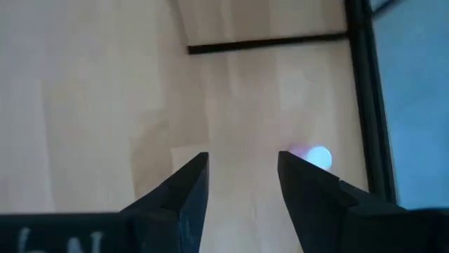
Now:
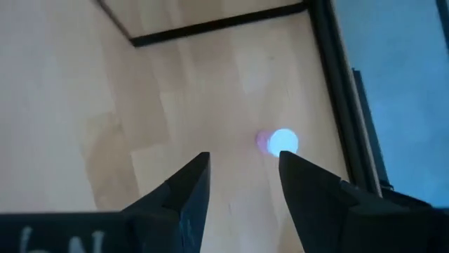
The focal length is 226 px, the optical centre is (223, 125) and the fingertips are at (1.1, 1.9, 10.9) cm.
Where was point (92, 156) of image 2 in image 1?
[138, 149]
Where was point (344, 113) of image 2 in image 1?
[373, 139]
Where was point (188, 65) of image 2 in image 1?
[234, 77]
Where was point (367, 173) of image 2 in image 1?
[390, 193]
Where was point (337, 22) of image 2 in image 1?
[376, 55]
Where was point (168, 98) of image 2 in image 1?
[212, 104]
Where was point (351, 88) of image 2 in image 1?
[383, 117]
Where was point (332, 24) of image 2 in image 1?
[373, 56]
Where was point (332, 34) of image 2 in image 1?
[371, 65]
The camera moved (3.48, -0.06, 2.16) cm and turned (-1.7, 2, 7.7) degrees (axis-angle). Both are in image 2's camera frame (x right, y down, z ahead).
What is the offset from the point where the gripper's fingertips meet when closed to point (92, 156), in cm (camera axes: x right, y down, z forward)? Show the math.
Match in image 1: (138, 149)
Lens distortion: small
Corrected for the turn = (138, 149) rotated by (1.7, -2, -7.7) degrees = (133, 154)
Disparity in x = 133 - 92 = 41 px
Pixels from centre = 133 - 223 = -90 px
Depth = (focal length * move right - pixels from centre * move ahead) / disparity = (226 * 3.48 - (-90) * 2.16) / 41 = (786.48 - (-194.4)) / 41 = 980.88 / 41 = 23.9 cm
Right of the camera = (x - centre x) * depth / focal length = (92 - 223) * 23.9 / 226 = -13.9 cm
Down from the camera = (y - centre y) * depth / focal length = (156 - 125) * 23.9 / 226 = 3.3 cm
Offset = (right, down, depth) - fingertips = (-13.9, 3.3, 23.9) - (1.1, 1.9, 10.9) = (-15.0, 1.4, 13.0) cm
Between the fingers? no
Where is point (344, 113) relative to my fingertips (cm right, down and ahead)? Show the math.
Match in image 1: (373, 139)
Lens distortion: small, but there's too little parallax to triangulate reliably
Estimated depth ≈ 26.3 cm
Right of the camera = (x - centre x) * depth / focal length = (344 - 223) * 26.3 / 226 = 14.1 cm
Down from the camera = (y - centre y) * depth / focal length = (113 - 125) * 26.3 / 226 = -1.4 cm
Offset = (right, down, depth) - fingertips = (14.1, -1.4, 26.3) - (1.1, 1.9, 10.9) = (13.0, -3.3, 15.4) cm
Between the fingers? no
